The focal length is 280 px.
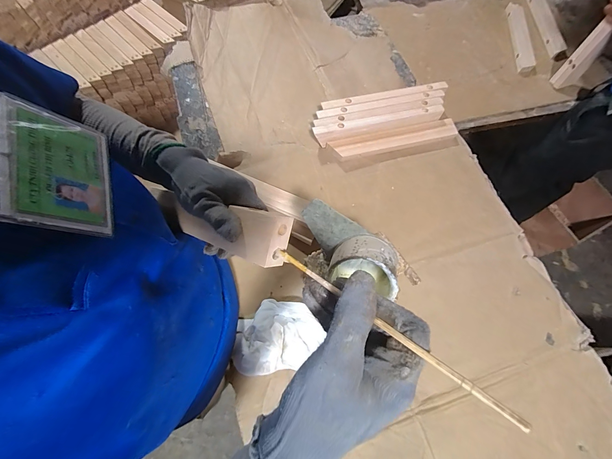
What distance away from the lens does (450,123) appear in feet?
2.06

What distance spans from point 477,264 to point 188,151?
0.53 m

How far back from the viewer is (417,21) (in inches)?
35.68

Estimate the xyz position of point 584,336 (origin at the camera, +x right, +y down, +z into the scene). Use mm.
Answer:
(478, 184, 489)

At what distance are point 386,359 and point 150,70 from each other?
143.0 cm

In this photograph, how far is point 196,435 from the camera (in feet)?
3.50

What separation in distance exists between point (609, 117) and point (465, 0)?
0.58m

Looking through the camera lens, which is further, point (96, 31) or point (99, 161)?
point (96, 31)

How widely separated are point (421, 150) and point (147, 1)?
1375 millimetres

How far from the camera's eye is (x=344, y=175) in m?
0.60

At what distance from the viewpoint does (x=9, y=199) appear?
0.566 ft

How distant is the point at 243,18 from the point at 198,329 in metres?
0.79

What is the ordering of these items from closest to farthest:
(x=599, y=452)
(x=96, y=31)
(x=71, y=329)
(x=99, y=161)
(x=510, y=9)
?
(x=71, y=329) → (x=99, y=161) → (x=599, y=452) → (x=510, y=9) → (x=96, y=31)

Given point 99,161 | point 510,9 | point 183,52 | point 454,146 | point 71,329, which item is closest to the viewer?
point 71,329

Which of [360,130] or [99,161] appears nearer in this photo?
[99,161]

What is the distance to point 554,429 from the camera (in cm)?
45.5

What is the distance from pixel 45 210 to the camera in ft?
0.61

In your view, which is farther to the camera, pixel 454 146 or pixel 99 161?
pixel 454 146

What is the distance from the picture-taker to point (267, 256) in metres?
0.24

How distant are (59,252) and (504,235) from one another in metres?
0.66

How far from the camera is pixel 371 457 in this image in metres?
0.43

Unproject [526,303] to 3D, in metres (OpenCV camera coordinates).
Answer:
(0.399, 0.133, 0.515)

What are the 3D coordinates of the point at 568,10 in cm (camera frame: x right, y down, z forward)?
(87.0, -72.6, 94.4)
